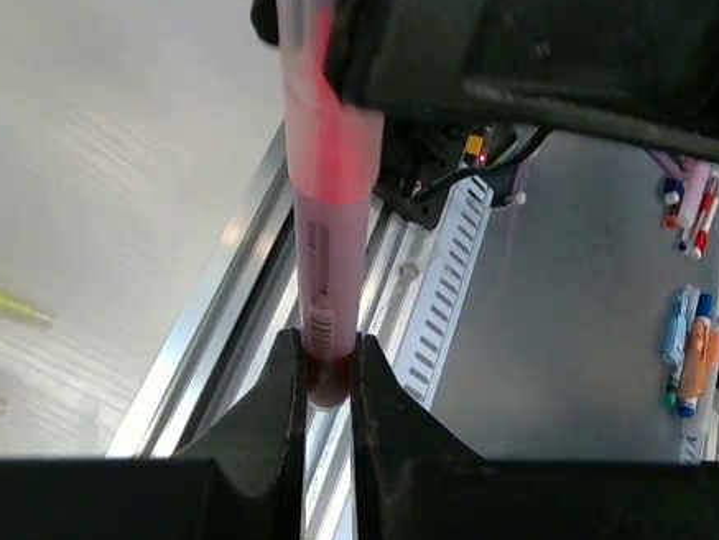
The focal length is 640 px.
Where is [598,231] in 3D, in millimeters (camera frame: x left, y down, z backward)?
(-213, -35, -575)

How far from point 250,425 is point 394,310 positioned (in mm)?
310

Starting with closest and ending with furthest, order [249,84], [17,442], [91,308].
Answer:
[17,442] < [91,308] < [249,84]

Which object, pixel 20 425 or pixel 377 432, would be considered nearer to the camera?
pixel 377 432

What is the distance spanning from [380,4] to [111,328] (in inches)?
10.08

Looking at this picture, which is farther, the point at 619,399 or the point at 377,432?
the point at 619,399

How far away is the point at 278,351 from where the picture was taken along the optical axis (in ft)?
0.414

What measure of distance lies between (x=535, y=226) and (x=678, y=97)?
427 mm

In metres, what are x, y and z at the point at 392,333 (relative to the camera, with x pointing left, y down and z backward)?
(-0.020, 0.039, -0.393)

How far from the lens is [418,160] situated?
1.352 feet

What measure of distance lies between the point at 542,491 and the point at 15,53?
303mm

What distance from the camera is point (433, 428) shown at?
0.091 meters

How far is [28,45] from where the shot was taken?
276 mm

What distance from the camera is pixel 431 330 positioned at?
0.416 m

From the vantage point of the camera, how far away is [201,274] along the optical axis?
316mm

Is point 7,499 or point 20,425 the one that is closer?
point 7,499

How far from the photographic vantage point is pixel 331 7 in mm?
63

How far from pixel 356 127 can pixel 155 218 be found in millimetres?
247

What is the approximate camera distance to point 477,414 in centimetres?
43.5

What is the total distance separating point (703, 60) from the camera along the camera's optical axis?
94mm

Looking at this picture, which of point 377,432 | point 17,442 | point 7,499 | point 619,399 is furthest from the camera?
point 619,399

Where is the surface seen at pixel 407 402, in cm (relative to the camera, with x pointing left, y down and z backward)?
(-0.7, 2.0, -10.0)
